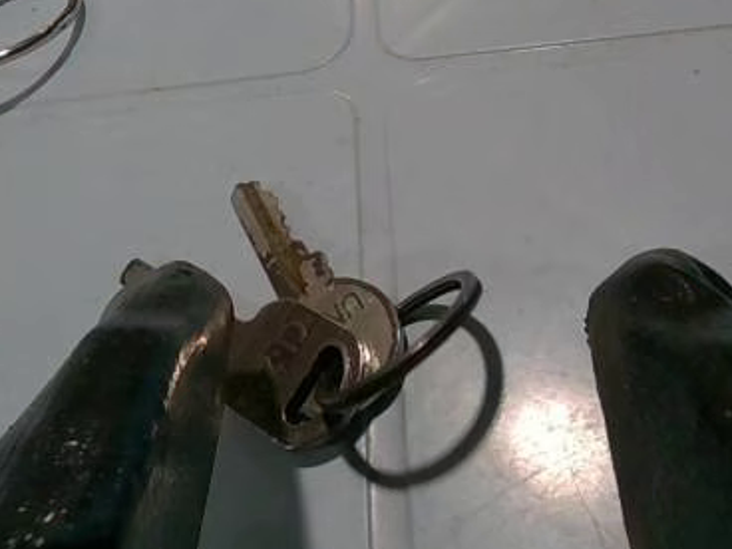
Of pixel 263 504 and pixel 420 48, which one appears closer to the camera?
pixel 263 504

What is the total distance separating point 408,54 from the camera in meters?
0.143

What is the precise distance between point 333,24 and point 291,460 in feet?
0.280

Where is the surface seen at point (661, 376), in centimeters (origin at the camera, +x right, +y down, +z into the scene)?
(3.1, 1.1, 8.7)

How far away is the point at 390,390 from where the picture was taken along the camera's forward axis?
111mm

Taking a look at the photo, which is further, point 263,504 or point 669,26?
point 669,26

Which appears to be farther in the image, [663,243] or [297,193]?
[297,193]

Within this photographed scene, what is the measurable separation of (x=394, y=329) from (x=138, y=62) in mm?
89

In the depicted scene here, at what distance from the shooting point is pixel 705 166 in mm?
116

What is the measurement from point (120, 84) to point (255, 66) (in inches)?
1.20

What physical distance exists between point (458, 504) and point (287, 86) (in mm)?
83

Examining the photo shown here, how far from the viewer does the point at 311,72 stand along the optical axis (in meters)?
0.148

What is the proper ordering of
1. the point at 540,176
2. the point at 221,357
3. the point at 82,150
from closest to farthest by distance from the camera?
the point at 221,357, the point at 540,176, the point at 82,150

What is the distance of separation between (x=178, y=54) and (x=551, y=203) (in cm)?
8.6

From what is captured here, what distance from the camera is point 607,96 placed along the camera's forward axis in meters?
0.127

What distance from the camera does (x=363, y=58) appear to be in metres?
0.146

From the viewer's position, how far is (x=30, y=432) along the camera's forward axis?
0.068 metres

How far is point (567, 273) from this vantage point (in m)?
0.113

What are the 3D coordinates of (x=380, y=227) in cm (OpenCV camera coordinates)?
(0.2, -0.7, 12.5)

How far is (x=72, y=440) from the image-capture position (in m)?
0.066

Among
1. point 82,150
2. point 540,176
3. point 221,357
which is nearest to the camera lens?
point 221,357

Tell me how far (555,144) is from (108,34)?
103 millimetres

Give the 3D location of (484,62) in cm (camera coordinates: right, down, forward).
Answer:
(2.0, -3.6, 13.7)
